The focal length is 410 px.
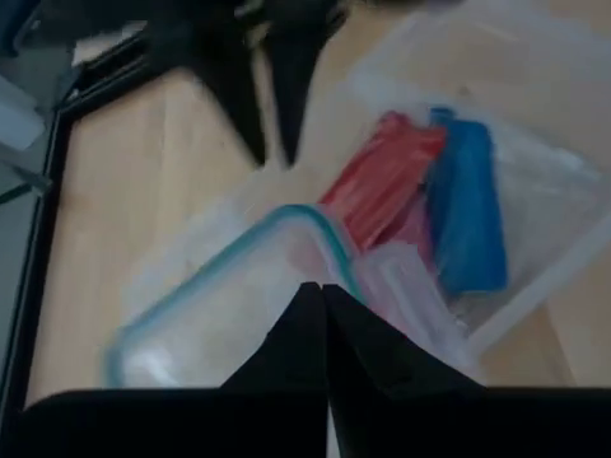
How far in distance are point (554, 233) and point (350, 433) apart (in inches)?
9.73

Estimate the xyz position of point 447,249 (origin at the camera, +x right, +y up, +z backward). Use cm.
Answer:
(8.4, -1.3, -24.8)

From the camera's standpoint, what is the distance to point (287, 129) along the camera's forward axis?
22.2 centimetres

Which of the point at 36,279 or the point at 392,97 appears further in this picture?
the point at 36,279

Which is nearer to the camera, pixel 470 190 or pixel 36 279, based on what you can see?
pixel 470 190

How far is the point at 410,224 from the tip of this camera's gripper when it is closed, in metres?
0.155

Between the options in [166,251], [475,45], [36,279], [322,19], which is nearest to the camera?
[322,19]

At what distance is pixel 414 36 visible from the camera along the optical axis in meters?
0.358

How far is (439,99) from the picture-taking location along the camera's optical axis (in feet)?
1.075

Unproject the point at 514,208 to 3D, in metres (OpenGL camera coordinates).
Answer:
(0.142, 0.014, -0.286)

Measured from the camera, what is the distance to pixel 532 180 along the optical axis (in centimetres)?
28.6

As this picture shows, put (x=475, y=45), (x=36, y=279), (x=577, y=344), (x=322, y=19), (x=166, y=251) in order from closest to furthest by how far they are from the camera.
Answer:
(x=322, y=19)
(x=577, y=344)
(x=475, y=45)
(x=166, y=251)
(x=36, y=279)

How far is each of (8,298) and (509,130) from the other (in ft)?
7.436

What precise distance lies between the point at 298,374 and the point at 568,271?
0.846ft

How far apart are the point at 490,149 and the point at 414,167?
49 mm

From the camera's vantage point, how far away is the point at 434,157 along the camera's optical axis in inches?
10.12

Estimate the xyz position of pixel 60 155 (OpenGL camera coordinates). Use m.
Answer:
(-0.318, 0.095, -0.518)

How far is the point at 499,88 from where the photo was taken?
0.311 metres

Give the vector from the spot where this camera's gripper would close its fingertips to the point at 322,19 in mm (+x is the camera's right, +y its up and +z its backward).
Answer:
(2, 109, -67)

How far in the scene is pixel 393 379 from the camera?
0.201ft

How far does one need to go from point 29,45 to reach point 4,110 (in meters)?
0.578

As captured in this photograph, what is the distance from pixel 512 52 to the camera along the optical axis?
31.6cm

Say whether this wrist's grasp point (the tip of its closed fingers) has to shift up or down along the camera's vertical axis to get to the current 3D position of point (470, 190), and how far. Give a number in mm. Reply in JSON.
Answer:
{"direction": "up", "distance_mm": 43}

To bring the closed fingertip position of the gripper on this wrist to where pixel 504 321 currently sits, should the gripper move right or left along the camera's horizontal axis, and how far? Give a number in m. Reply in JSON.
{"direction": "right", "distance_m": 0.121}

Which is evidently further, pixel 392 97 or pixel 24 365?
pixel 24 365

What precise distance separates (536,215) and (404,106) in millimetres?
131

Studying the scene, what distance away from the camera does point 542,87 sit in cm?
29.8
